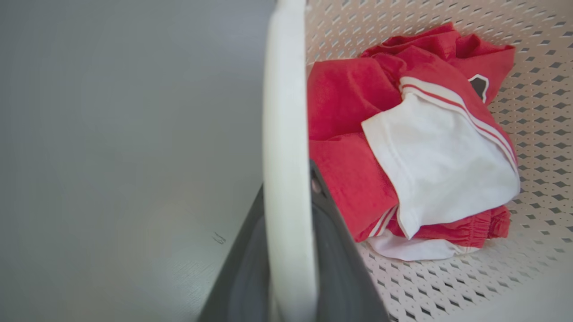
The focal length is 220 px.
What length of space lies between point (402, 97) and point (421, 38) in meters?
0.053

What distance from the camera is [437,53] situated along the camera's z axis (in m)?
0.152

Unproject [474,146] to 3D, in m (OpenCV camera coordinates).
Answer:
(0.127, -0.005, 0.143)

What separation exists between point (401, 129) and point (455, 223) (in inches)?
3.56

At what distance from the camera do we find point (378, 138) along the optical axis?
0.460ft

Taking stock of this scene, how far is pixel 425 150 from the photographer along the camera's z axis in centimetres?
14.3

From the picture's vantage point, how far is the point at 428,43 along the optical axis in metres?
0.152

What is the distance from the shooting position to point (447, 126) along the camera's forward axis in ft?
0.460

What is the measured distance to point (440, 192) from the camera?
15.2 centimetres

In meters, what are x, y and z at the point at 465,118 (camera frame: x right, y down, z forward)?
(0.116, -0.023, 0.138)

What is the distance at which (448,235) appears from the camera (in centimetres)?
16.6

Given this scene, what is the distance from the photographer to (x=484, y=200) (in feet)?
0.508

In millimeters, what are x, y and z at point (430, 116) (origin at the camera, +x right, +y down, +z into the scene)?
(92, -24, 137)

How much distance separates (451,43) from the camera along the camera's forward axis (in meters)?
0.151
